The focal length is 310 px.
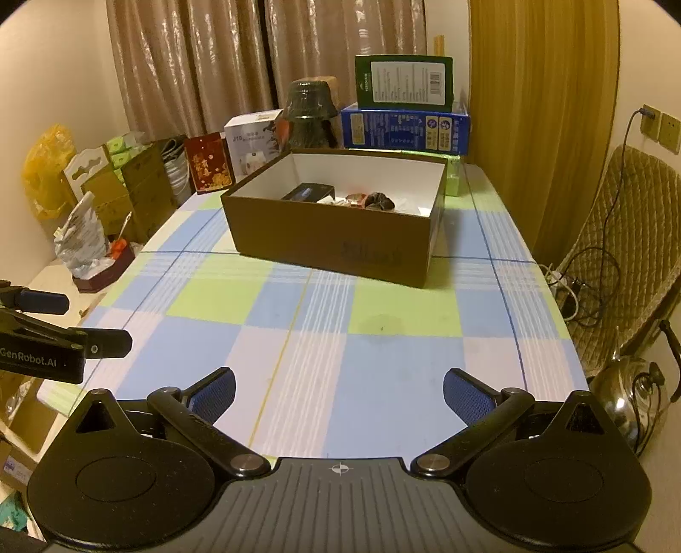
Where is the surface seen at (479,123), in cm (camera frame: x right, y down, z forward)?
(38.8, -47.5, 73.0)

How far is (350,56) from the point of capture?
130.1 cm

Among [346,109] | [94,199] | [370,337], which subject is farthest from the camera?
[94,199]

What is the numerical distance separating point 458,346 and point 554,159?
0.792 meters

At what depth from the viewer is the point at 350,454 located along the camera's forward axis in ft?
0.939

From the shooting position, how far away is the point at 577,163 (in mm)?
734

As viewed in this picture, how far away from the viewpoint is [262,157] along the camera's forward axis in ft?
2.361

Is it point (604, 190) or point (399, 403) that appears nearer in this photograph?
point (399, 403)

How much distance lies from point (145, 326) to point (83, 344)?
34.7cm

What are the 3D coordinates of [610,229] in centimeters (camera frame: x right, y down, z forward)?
(77.8, -18.8, 65.3)

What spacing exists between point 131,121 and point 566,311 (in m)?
2.468

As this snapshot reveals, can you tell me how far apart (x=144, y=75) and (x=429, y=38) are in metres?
1.665

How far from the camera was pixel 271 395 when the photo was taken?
1.127ft

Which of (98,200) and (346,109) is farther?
(98,200)

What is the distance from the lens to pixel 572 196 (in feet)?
2.671

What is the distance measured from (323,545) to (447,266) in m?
0.499

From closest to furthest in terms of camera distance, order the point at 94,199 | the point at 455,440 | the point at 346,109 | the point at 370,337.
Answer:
the point at 455,440, the point at 370,337, the point at 346,109, the point at 94,199

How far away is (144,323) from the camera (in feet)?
1.466

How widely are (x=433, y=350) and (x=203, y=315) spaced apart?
1.090 ft

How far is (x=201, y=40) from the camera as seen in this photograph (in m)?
1.190

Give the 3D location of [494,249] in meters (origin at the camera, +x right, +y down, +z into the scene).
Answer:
(0.277, -0.080, 0.517)

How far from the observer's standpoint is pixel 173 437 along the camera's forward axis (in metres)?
0.068
